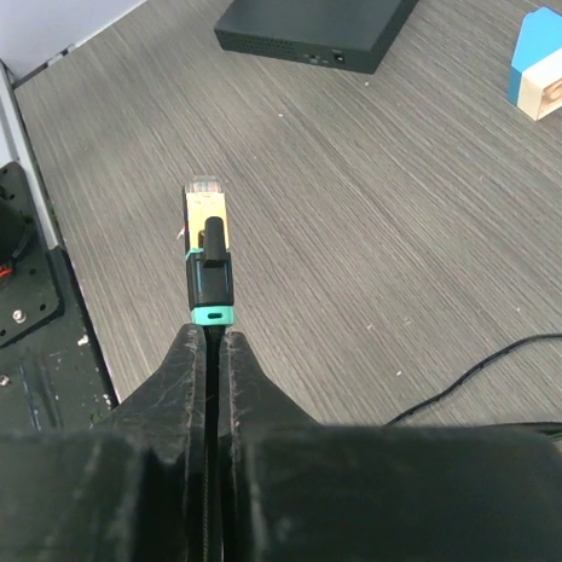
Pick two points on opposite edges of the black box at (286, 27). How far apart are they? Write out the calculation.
Actual span ≈ 16.4 cm
Edges: (215, 27), (400, 27)
Span in pixels = 400 - 215 = 185 px
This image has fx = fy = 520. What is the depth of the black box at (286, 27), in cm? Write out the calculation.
Distance from the camera = focal length · actual span / span in pixels = 520 · 16.4 / 185 = 46.1 cm
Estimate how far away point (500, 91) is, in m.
0.373
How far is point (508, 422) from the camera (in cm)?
27.9
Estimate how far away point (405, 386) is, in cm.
30.7
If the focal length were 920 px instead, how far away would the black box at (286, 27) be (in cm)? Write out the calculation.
Distance from the camera = focal length · actual span / span in pixels = 920 · 16.4 / 185 = 81.6 cm
